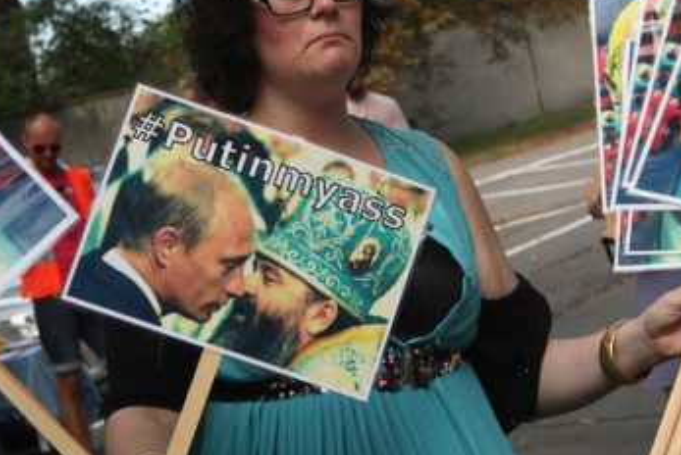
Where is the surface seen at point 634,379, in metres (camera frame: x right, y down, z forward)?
(0.51, 0.26, 2.54)

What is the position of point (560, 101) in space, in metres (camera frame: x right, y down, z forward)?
(4.77, -2.74, 31.64)

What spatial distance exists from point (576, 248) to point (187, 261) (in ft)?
32.5

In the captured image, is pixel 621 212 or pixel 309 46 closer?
pixel 309 46

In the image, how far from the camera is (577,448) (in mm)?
6229

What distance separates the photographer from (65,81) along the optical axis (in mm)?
26597

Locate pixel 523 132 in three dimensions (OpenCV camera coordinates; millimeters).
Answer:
(3503, -1827, 28028)

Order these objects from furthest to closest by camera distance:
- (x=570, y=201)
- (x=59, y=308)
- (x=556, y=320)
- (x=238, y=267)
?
1. (x=570, y=201)
2. (x=556, y=320)
3. (x=59, y=308)
4. (x=238, y=267)

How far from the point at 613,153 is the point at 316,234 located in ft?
5.42

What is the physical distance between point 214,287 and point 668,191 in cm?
101

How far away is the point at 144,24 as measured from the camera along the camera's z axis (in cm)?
2725

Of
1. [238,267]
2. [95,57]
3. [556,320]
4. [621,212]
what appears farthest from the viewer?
[95,57]

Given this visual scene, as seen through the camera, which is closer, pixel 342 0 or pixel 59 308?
pixel 342 0

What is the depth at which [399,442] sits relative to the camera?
7.51 feet

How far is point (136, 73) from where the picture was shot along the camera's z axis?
27.2m

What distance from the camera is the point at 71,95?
26370 millimetres

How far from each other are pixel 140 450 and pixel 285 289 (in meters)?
0.34

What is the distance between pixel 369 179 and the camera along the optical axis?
7.29ft

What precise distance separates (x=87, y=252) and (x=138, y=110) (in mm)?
225

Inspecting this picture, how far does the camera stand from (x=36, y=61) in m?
26.2

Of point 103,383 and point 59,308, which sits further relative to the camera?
point 103,383

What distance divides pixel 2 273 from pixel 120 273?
192mm

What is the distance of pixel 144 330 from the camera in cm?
232
